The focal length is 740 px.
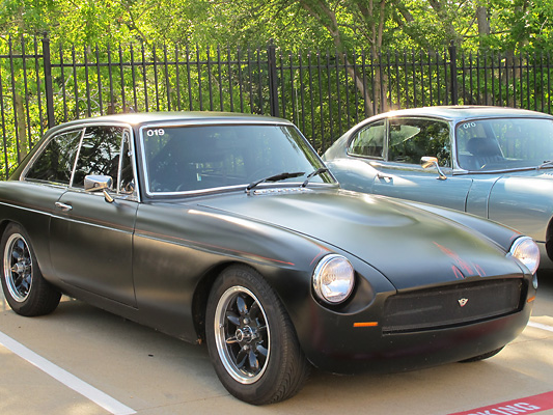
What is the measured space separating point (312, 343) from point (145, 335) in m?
2.10

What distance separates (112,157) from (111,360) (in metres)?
1.44

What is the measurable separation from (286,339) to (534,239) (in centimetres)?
347

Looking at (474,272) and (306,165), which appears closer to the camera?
(474,272)

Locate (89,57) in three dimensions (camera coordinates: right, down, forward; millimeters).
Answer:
(-4508, -3619, 17713)

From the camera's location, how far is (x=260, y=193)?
482 cm

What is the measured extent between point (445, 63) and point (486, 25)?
13034mm

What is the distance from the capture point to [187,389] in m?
4.18

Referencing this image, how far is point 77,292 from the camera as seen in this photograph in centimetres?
525

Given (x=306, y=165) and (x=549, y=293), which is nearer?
(x=306, y=165)

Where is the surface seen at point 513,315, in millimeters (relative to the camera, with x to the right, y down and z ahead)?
(1301, 596, 4063)

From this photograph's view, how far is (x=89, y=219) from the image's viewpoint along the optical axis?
5.07m

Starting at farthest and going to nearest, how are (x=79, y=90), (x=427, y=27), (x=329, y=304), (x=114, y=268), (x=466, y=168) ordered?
(x=427, y=27), (x=79, y=90), (x=466, y=168), (x=114, y=268), (x=329, y=304)

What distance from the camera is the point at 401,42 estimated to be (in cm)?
2338

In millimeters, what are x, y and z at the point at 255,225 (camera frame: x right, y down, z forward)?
(-113, 99, 3999)

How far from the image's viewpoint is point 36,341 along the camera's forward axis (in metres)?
5.23

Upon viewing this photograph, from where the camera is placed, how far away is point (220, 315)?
159 inches

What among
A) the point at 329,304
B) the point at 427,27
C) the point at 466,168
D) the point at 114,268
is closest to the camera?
the point at 329,304

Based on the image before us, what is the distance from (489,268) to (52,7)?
58.2 feet

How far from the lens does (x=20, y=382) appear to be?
435 centimetres

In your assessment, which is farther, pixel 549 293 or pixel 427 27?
pixel 427 27

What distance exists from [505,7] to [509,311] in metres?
16.7

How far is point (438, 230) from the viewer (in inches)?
169
